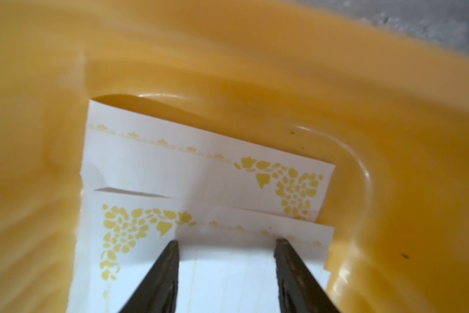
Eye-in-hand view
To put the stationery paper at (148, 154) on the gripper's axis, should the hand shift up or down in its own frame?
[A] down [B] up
[B] up
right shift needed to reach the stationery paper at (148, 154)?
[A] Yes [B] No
[B] No
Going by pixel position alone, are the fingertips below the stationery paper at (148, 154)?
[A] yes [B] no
[A] yes
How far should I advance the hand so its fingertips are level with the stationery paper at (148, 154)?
0.009 m
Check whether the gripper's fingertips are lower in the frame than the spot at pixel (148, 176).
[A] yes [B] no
[A] yes
